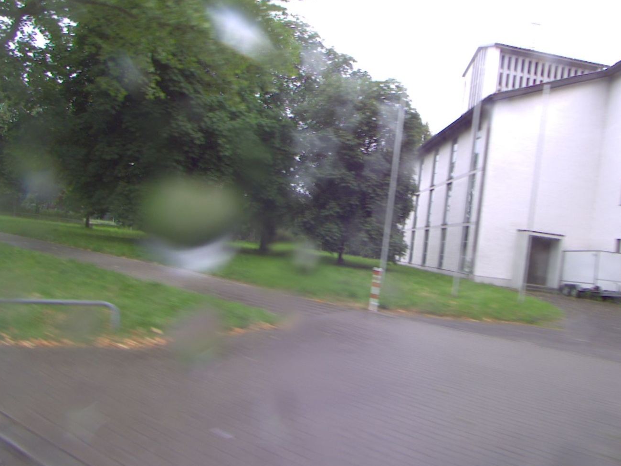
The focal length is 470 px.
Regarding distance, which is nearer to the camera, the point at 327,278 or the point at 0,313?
the point at 0,313

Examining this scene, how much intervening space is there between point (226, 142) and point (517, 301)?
1345cm

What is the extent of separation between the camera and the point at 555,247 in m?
23.9

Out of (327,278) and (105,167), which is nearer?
(327,278)

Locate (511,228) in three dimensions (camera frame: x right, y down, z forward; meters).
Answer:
(10.75, -0.26, 24.19)

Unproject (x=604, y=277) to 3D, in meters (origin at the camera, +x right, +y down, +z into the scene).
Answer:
(13.89, 2.00, 20.82)

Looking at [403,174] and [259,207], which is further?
[259,207]

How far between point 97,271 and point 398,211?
50.3 feet

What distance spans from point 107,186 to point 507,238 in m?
20.2

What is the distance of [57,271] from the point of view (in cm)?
1044

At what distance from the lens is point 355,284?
13.6 m

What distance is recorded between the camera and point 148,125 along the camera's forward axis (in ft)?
70.1

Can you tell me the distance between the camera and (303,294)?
11.6 meters

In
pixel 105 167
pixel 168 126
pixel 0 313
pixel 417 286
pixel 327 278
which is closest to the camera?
pixel 0 313

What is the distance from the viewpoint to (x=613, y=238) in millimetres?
22557

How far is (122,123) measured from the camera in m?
23.0

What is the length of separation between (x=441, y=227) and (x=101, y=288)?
26.5 meters

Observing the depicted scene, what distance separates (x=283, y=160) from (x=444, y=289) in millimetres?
13249

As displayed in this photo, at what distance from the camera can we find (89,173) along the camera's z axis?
22.6 m

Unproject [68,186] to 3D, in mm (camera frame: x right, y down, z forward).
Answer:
(-12381, -2271, 26038)

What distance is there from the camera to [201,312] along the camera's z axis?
802 centimetres

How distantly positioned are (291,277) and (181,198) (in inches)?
403

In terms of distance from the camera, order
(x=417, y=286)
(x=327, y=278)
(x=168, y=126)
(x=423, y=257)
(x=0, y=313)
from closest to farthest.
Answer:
(x=0, y=313) < (x=327, y=278) < (x=417, y=286) < (x=168, y=126) < (x=423, y=257)
